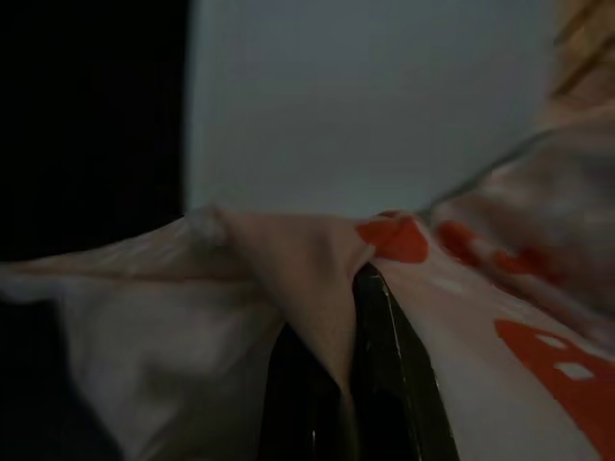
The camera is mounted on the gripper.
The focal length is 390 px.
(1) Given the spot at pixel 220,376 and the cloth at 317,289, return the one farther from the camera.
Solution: spot at pixel 220,376
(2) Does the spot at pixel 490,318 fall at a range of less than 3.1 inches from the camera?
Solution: No
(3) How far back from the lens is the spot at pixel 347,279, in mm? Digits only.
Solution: 82
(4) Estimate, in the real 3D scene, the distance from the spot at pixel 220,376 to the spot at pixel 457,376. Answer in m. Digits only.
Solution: 0.066
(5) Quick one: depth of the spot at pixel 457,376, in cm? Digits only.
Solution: 9.2
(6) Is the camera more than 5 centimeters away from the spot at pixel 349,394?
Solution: Yes
